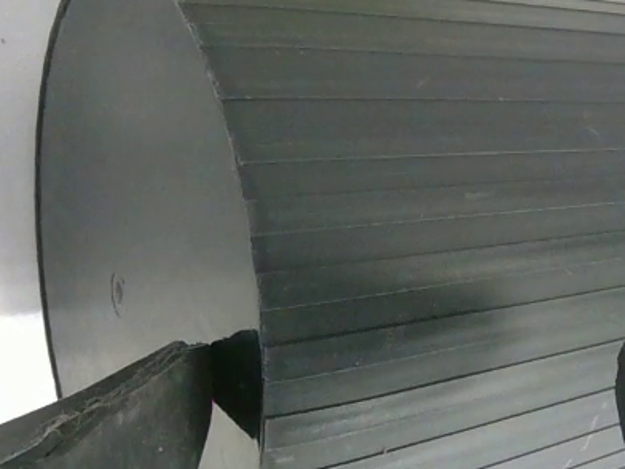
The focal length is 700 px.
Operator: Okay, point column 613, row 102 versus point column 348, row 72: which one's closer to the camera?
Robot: point column 348, row 72
